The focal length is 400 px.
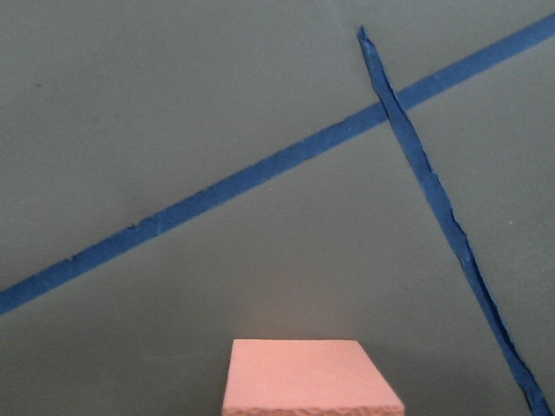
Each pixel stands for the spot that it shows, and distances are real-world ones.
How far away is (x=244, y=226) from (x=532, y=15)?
17.9cm

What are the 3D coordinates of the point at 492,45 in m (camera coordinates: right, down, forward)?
(0.106, -0.082, 0.200)

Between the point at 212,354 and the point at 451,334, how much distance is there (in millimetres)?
118

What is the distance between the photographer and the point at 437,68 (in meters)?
0.199

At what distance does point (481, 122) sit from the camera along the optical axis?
0.200 meters

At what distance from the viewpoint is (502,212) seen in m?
0.201

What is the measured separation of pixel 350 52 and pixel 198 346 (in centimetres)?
16.0

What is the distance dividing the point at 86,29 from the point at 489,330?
244 millimetres

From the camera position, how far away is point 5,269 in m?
0.189

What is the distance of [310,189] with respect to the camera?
0.642 ft

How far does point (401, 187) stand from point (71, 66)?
16.8cm

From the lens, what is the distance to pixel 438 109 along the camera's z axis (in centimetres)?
19.9

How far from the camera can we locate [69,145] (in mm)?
189

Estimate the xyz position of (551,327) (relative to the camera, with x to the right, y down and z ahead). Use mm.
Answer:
(138, 59, 203)

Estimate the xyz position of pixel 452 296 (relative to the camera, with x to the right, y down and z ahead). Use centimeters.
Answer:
(8.6, 4.3, 20.0)

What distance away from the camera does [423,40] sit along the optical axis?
198 mm

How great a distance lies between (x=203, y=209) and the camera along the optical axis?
0.633 feet

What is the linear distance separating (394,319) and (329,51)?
0.135 metres
